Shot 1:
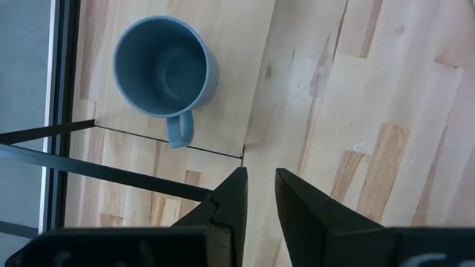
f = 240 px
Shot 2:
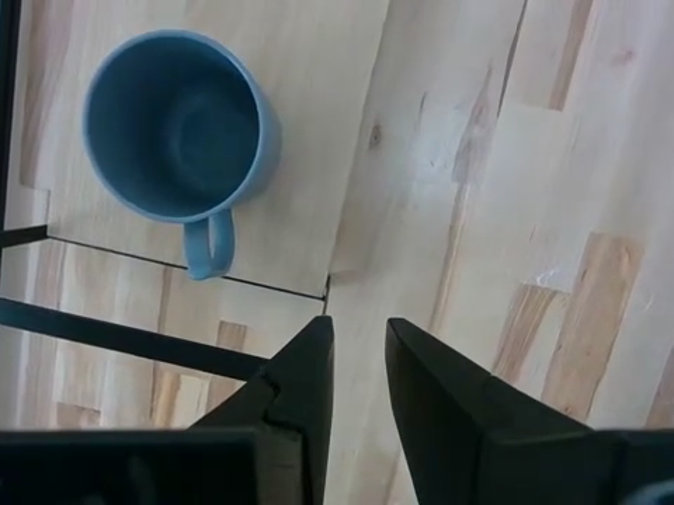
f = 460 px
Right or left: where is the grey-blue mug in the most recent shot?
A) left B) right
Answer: A) left
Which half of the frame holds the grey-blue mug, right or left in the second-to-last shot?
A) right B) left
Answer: B) left
